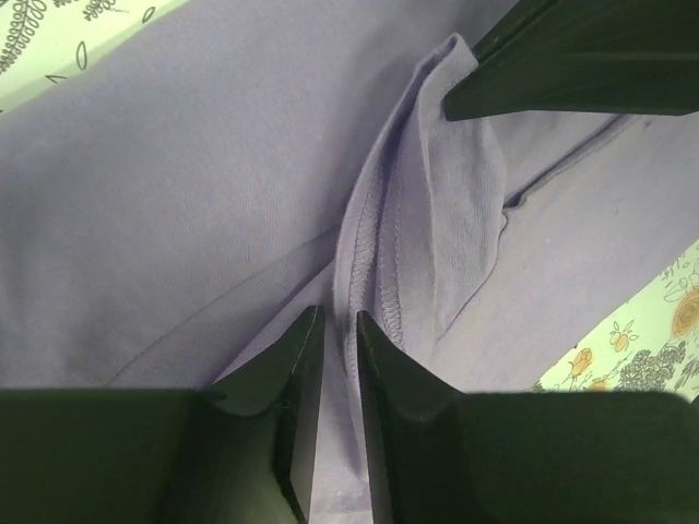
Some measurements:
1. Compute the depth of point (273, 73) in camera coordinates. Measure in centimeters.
About 13.1 cm
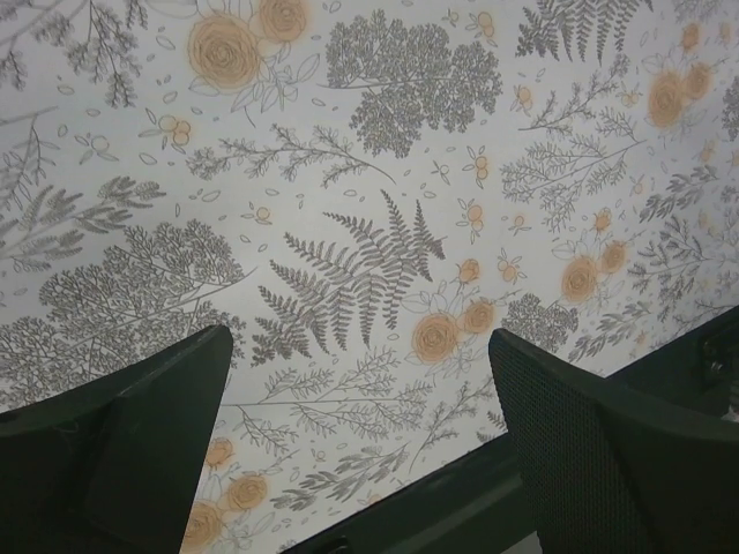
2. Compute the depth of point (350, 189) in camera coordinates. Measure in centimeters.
About 29.8 cm
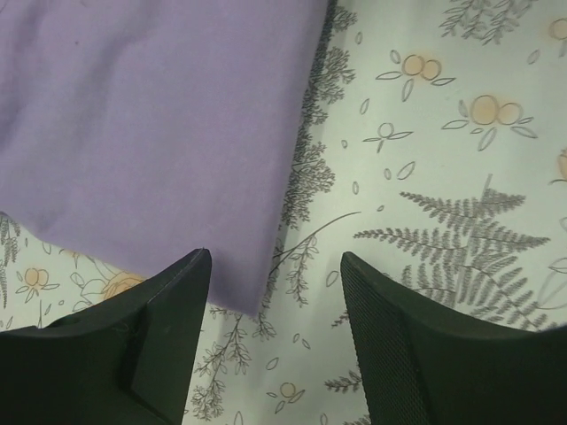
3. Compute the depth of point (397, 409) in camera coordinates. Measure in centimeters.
About 7.8 cm
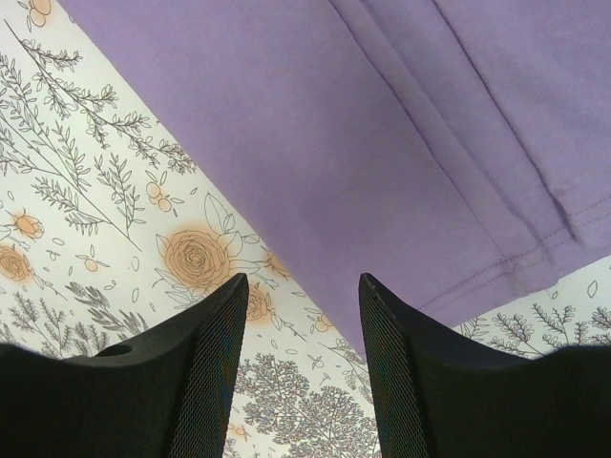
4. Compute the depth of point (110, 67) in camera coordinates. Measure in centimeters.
About 19.3 cm
